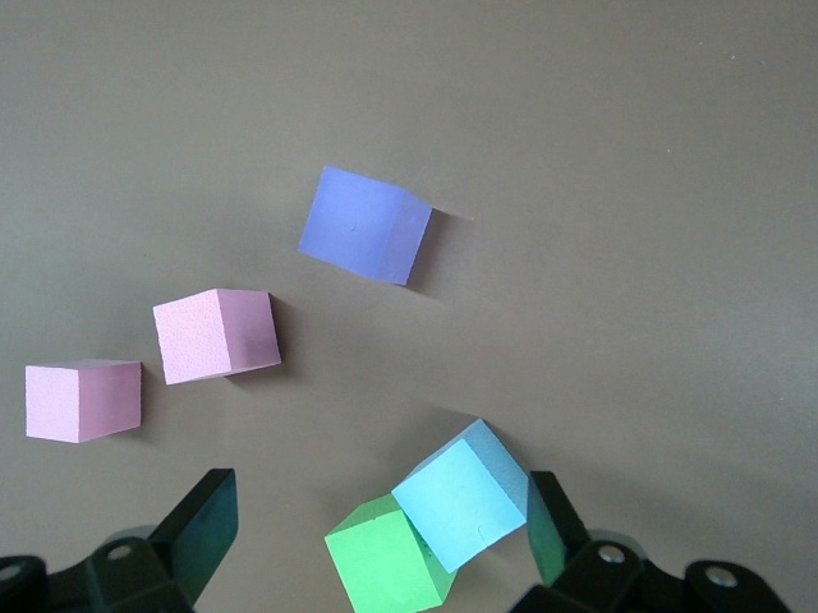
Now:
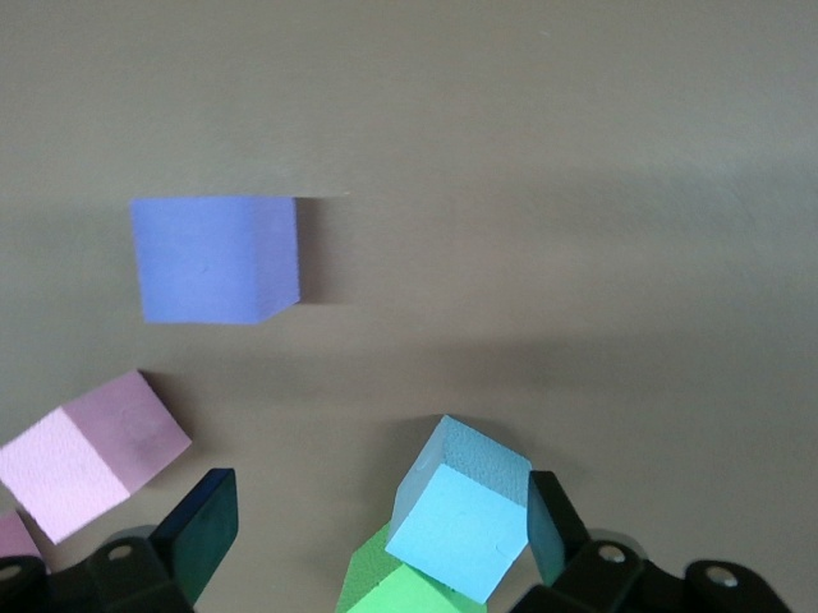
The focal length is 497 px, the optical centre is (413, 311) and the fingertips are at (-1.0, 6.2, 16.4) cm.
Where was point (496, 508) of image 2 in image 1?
[490, 494]
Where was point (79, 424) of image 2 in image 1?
[221, 307]
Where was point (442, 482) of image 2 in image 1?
[455, 453]
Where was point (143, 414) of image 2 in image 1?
[259, 324]
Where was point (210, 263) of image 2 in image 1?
[358, 226]
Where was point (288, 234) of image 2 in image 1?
[418, 231]
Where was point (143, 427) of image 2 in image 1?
[256, 332]
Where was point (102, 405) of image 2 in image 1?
[239, 303]
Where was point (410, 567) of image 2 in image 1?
[405, 515]
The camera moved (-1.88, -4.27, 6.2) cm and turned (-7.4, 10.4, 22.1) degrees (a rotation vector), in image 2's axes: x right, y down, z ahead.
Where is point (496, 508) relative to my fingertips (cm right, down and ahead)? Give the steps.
Match in image 1: (490, 494)
Lens distortion: small
With the camera's turn undone = (490, 494) rotated by (7.4, -10.4, -22.1) degrees = (448, 399)
Shift in y = 399 - 508 = -109 px
Pixels from centre = 399 - 311 = 88 px
Depth = (focal length * move down - pixels from centre * move ahead) / shift = (497 * (-4.27) - 88 * 6.2) / (-109) = (-2122.19 - 545.6) / (-109) = -2667.79 / (-109) = 24.5 cm
Right of the camera = (x - centre x) * depth / focal length = (496 - 413) * 24.5 / 497 = 4.1 cm
Down from the camera = (y - centre y) * depth / focal length = (508 - 311) * 24.5 / 497 = 9.7 cm
From the fingertips = (right, down, depth) - fingertips = (4.1, 9.7, 24.5) - (-1.0, 6.2, 16.4) = (5.1, 3.5, 8.1) cm
Is that point where the fingertips would close? no
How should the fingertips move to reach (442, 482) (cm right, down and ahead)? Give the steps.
Match in image 1: (455, 453)
Lens distortion: small
With the camera's turn undone = (455, 453) rotated by (7.4, -10.4, -22.1) degrees = (403, 378)
Shift in y = 378 - 482 = -104 px
Pixels from centre = 378 - 311 = 67 px
Depth = (focal length * move down - pixels from centre * move ahead) / shift = (497 * (-4.27) - 67 * 6.2) / (-104) = (-2122.19 - 415.4) / (-104) = -2537.59 / (-104) = 24.4 cm
Right of the camera = (x - centre x) * depth / focal length = (442 - 413) * 24.4 / 497 = 1.4 cm
Down from the camera = (y - centre y) * depth / focal length = (482 - 311) * 24.4 / 497 = 8.4 cm
From the fingertips = (right, down, depth) - fingertips = (1.4, 8.4, 24.4) - (-1.0, 6.2, 16.4) = (2.4, 2.2, 8.0) cm
Is that point where the fingertips would close? no
